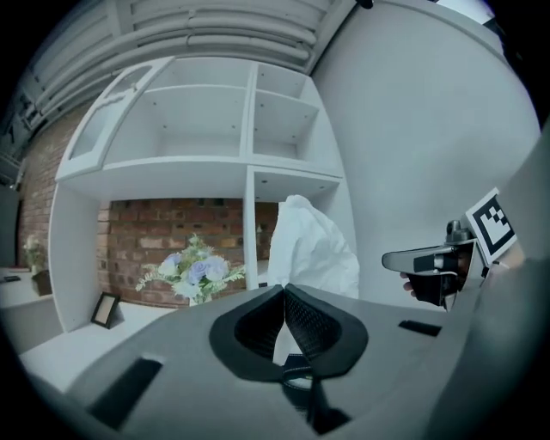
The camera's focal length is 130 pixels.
From the camera, how far is pixel (314, 136)? No need to be exact. Say it as you would aloud. -> Forty-six centimetres
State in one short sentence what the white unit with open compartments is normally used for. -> It is normally used for storing or displaying things.
i need the depth for the tissue seen at (310, 252)
No need to be exact. Say it as you would aloud. -> Twelve centimetres
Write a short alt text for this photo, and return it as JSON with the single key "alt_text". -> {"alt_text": "Fisheye view from a gripper holding a crumpled white sheet in front of a white shelving unit, with flowers against a brick wall."}
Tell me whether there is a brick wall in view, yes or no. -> Yes, behind the shelving unit.
